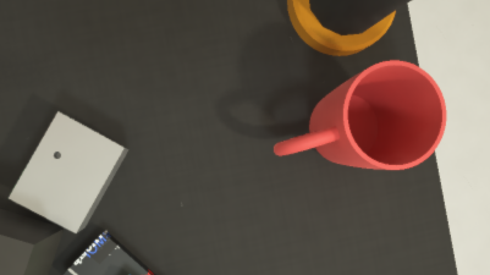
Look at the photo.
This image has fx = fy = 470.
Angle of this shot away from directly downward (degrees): 10
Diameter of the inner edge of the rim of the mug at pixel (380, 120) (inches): 2.6
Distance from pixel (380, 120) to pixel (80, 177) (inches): 9.9
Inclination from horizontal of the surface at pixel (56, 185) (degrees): 0
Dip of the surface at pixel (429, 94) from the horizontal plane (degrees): 89
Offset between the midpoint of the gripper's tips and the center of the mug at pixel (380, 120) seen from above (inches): 6.0
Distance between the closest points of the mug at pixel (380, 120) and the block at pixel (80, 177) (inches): 4.4
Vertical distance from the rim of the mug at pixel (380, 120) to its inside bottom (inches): 3.6
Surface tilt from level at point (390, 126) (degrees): 86
